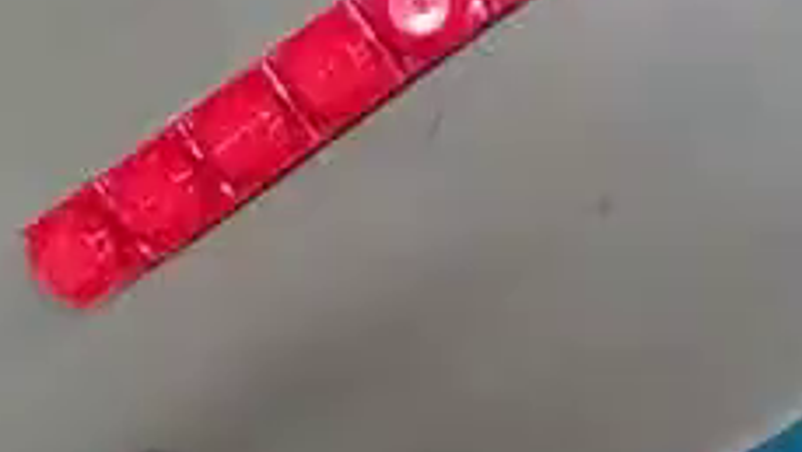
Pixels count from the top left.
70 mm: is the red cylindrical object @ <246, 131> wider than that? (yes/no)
No.
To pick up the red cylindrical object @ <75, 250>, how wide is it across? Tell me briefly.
About 28 mm across.
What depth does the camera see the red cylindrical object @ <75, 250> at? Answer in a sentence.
It's about 397 mm away.
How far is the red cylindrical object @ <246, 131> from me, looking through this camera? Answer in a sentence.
It's roughly 392 mm from the lens.
